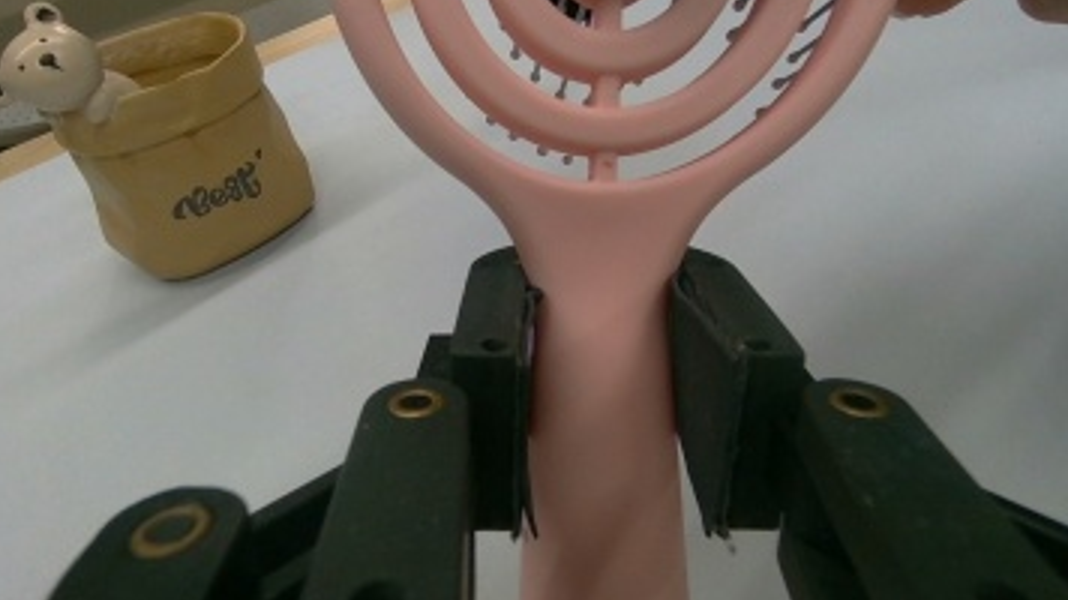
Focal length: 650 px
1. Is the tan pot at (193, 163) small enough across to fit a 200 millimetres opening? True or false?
true
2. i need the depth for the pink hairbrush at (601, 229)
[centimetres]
8.1 centimetres or so.
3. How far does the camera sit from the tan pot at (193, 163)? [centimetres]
23.7 centimetres from the camera.
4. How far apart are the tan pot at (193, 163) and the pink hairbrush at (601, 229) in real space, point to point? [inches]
It's about 8.1 inches.
